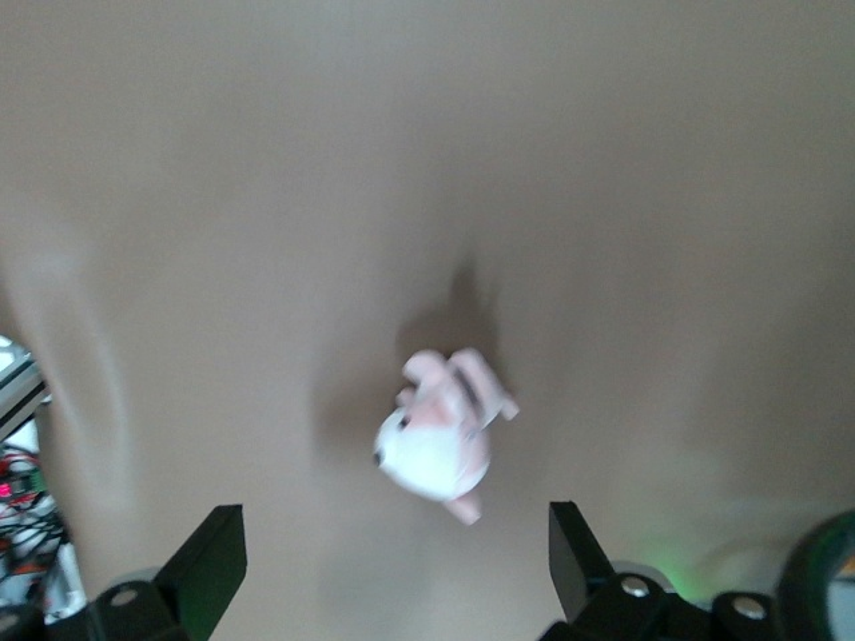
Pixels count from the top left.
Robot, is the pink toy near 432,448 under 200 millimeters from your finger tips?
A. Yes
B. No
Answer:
B.
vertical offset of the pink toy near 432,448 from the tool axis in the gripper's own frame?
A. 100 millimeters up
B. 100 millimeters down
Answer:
B.
